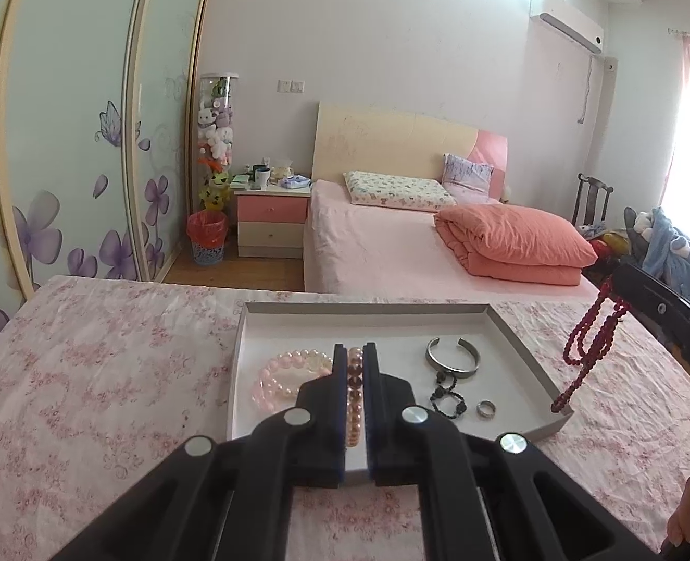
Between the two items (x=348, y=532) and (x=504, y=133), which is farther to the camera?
(x=504, y=133)

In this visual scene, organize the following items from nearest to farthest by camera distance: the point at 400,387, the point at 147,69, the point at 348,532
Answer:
the point at 400,387 → the point at 348,532 → the point at 147,69

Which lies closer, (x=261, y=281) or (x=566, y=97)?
(x=261, y=281)

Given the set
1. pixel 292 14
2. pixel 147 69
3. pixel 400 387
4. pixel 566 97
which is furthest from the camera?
pixel 566 97

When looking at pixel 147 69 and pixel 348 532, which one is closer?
pixel 348 532

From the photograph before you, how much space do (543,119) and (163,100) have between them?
9.346 feet

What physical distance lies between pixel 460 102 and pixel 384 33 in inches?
30.24

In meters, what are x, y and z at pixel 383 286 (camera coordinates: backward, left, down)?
(-1.104, -0.133, 0.021)

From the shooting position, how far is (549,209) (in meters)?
2.56

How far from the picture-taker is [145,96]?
3.713ft

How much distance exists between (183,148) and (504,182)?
8.160ft

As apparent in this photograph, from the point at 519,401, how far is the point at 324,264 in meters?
1.00

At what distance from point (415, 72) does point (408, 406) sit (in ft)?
7.81

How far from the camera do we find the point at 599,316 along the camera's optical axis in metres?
0.49

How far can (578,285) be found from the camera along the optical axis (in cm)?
129.8

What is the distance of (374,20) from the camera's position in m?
1.65

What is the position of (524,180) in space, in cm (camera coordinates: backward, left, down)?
(-238.8, -156.8, -87.1)

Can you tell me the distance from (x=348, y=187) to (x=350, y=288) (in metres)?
1.03

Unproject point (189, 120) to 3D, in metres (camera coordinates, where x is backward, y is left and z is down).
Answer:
(-1.771, 1.049, -1.061)

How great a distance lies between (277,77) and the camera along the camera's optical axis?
5.883 feet

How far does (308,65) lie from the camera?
5.830 ft

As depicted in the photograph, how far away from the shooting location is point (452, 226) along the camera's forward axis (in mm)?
1512

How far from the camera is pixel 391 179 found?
199.1cm
